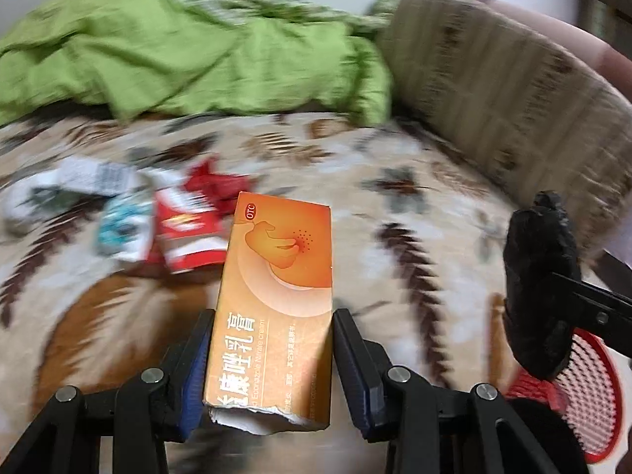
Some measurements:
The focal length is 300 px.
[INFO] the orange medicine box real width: 1.7 inches.
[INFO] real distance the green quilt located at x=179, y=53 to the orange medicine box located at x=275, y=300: 23.4 inches.
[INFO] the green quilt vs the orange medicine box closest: The orange medicine box.
